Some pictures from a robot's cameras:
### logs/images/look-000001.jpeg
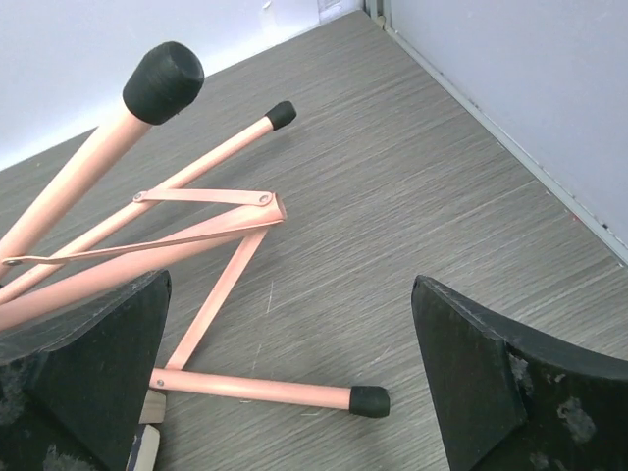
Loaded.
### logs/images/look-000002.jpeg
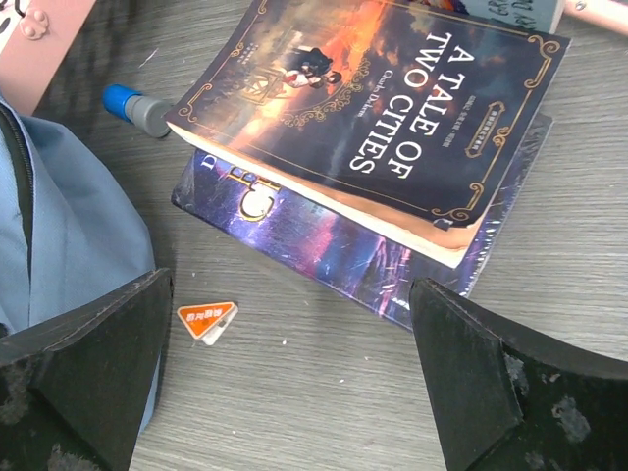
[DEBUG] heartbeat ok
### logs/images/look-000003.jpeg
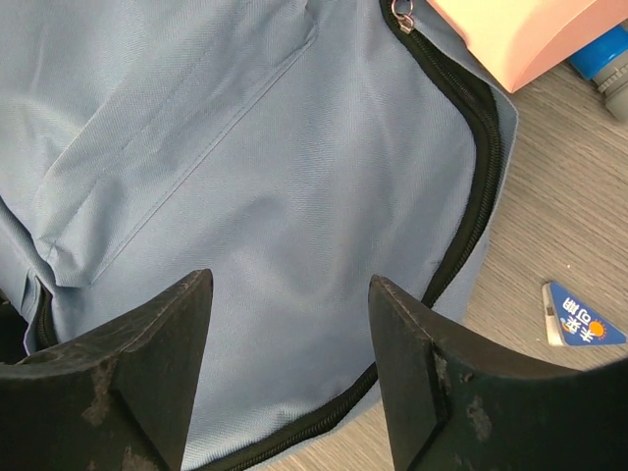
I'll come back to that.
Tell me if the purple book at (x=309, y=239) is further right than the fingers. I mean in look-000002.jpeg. yes
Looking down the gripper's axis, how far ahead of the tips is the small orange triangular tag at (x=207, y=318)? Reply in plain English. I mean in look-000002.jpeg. 8.1 centimetres ahead.
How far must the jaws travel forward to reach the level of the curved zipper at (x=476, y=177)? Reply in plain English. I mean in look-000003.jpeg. 7.0 centimetres from the fingertips.
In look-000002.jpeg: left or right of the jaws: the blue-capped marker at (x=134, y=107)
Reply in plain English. Easy: left.
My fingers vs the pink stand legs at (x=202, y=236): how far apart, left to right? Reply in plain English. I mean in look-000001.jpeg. It comes to 5.3 centimetres to the left.
